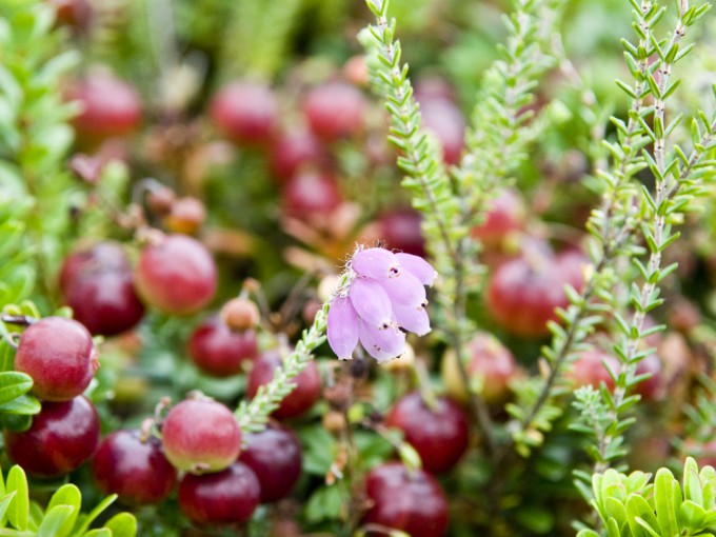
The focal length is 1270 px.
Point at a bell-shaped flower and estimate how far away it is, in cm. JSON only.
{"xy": [380, 304], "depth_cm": 15.5}
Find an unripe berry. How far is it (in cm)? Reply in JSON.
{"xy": [57, 358], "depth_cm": 16.4}
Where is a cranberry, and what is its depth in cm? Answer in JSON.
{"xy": [56, 438], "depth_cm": 16.9}
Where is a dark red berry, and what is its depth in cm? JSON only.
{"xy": [101, 290], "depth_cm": 20.7}
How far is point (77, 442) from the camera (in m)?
0.171
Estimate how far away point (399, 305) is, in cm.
15.9
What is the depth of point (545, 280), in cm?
22.3
